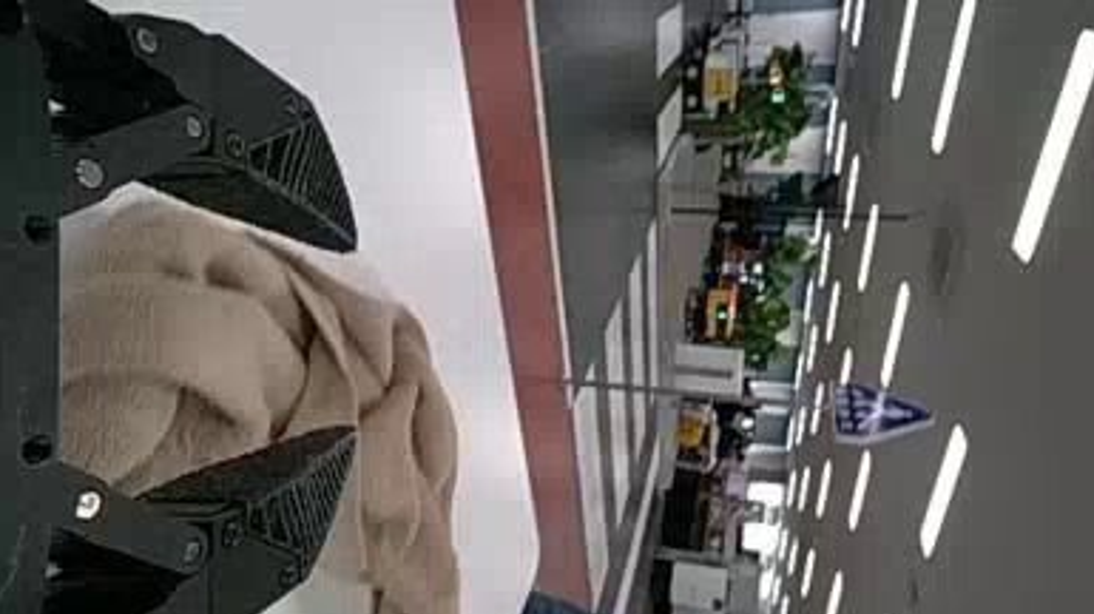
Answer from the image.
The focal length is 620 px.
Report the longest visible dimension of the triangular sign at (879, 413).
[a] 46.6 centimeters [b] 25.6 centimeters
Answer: a
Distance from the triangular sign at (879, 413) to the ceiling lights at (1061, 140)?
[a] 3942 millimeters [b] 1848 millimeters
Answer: b
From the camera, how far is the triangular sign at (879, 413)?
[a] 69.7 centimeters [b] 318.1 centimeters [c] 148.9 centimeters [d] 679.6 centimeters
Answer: b
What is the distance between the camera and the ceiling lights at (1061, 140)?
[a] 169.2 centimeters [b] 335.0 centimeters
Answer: b
